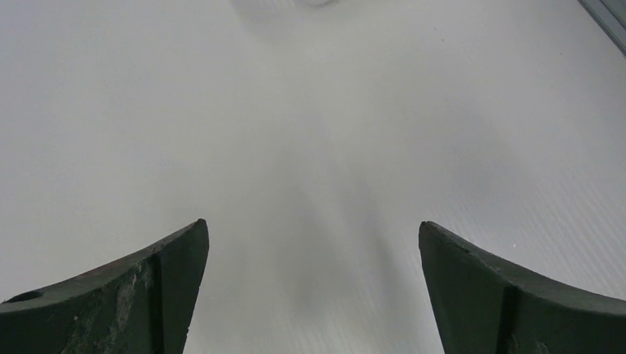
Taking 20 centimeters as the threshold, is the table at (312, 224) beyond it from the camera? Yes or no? Yes.
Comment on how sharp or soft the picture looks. The picture looks rather soft, with little fine detail visible.
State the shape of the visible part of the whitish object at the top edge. Rounded, curving at the bottom
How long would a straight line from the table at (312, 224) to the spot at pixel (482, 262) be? I'd say 16.3 centimeters.
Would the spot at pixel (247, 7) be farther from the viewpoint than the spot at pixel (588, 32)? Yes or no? Yes.
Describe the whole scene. Two dark gripper fingers reach in from the lower left and lower right over a mostly bare, pale grey surface. A small part of a whitish object shows at the top edge, and a dark grey strip crosses the top right corner.
